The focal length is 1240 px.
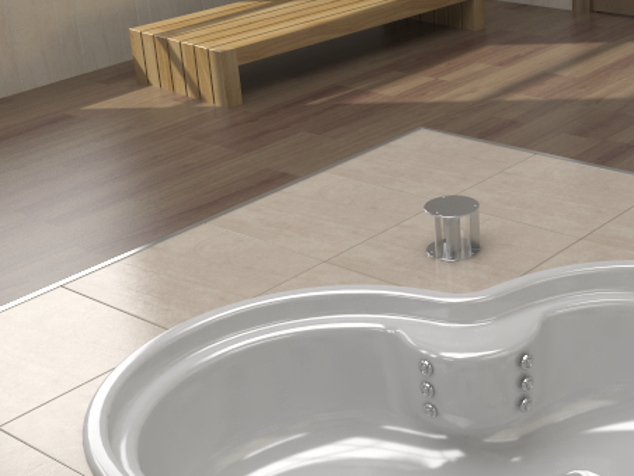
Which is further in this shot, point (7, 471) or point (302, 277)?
point (302, 277)

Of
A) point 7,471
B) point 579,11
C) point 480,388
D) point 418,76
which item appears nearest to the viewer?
point 7,471

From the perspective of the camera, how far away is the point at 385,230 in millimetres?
3557

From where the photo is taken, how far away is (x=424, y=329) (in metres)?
3.09

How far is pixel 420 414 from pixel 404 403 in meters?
0.07

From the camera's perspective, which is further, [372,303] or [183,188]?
[183,188]

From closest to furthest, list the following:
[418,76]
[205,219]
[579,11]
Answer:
1. [205,219]
2. [418,76]
3. [579,11]

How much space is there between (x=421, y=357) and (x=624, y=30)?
286 cm

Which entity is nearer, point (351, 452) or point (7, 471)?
point (7, 471)

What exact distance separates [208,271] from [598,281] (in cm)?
104

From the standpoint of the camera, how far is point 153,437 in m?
2.90

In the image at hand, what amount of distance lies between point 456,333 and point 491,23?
2913 mm

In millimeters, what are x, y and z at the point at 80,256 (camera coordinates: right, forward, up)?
(-655, 3583, -50)

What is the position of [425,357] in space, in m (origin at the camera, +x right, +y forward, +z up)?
(0.26, 3.00, -0.29)

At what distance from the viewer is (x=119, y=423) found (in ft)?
9.25

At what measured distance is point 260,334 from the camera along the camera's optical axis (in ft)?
10.3

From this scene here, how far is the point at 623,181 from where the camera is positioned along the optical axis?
3.73 metres

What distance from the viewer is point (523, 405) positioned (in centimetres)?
302

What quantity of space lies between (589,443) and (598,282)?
412mm

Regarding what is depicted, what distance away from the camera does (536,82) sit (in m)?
4.75

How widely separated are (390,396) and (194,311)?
54 centimetres

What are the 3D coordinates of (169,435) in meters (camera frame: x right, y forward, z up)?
(-0.34, 2.98, -0.46)

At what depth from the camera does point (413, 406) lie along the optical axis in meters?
3.13
